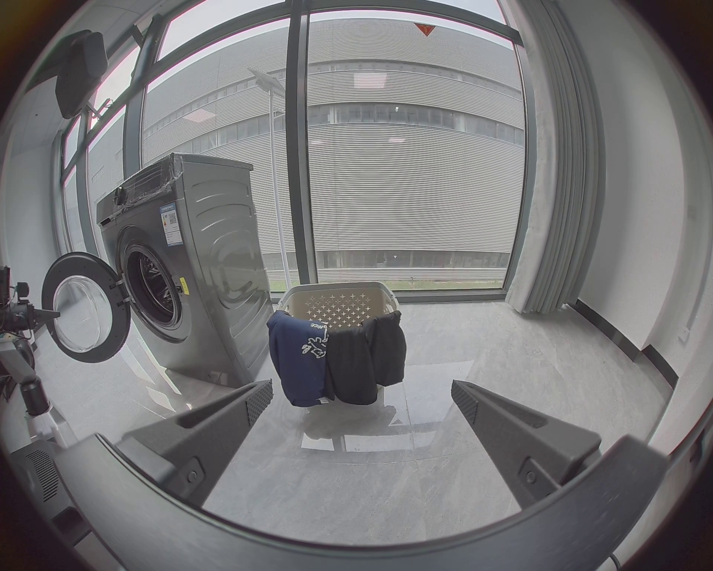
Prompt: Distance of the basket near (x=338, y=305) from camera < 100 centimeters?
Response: yes

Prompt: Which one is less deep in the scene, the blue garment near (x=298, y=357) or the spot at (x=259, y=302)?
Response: blue garment near (x=298, y=357)

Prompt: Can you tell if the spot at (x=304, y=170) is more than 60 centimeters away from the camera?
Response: yes

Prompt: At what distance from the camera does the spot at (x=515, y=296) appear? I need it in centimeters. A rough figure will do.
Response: 107

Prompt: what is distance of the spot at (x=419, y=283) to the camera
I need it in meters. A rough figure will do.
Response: 1.32

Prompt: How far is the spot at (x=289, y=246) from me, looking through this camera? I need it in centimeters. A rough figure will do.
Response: 117

